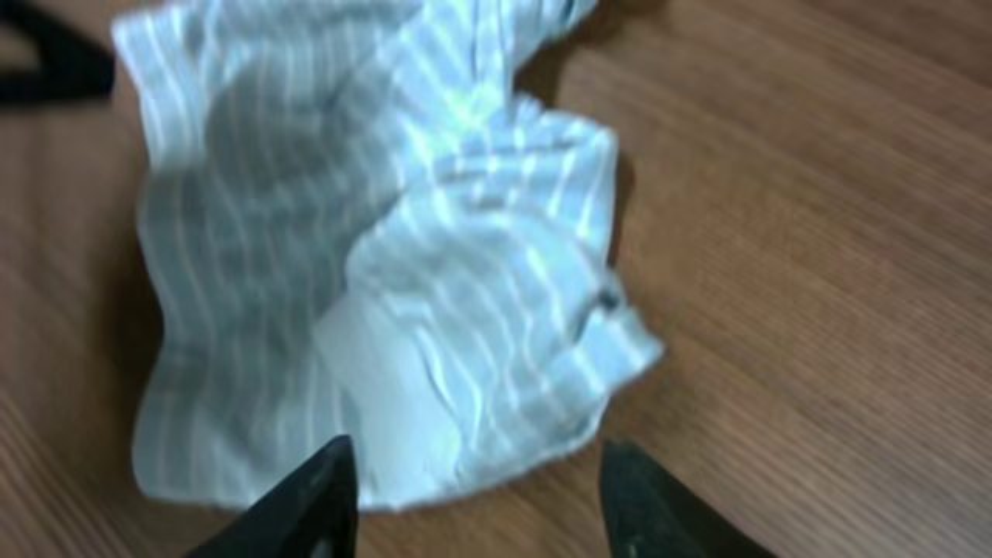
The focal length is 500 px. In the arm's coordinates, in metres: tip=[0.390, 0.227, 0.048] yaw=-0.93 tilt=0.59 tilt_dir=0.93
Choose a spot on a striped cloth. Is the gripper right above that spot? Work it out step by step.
Striped cloth: pixel (366, 177)
Where the gripper would land: (521, 425)
Gap right in the image ≈ -0.057 m
Gap up in the image ≈ 0.079 m
Image right, in the arm's axes = (cos(yaw), sin(yaw)) = (cos(-0.93), sin(-0.93)) = (0.598, -0.802)
Image up, in the arm's axes = (-sin(yaw), cos(yaw)) = (0.802, 0.598)
Move = gap right × image right + gap up × image up = -0.057 × (0.598, -0.802) + 0.079 × (0.802, 0.598) = (0.029, 0.093) m
Target = tip + move = (0.390, 0.227) + (0.029, 0.093) = (0.419, 0.320) m
Distance to move = √(0.029² + 0.093²) = 0.097 m
Lined up (within 0.02 m)? 0.097 ≥ 0.02, so no
